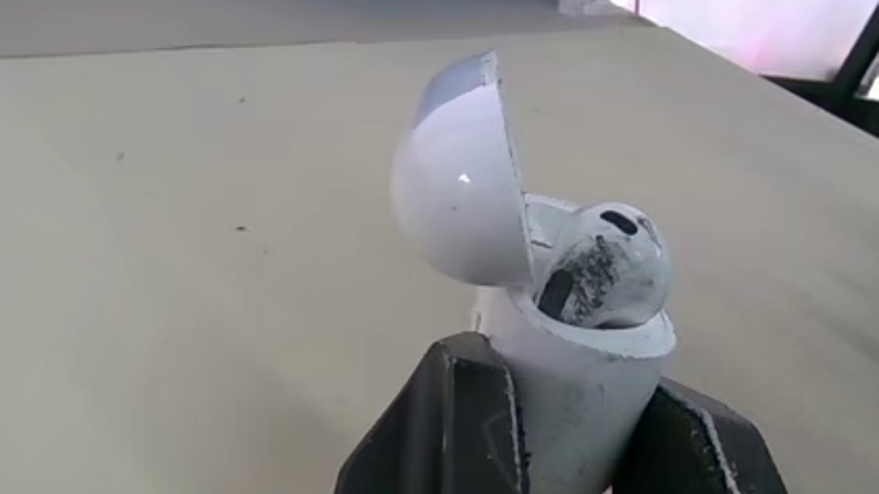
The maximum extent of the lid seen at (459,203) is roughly 2.2 centimeters.
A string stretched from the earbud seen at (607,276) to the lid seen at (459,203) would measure 1.7 centimeters.
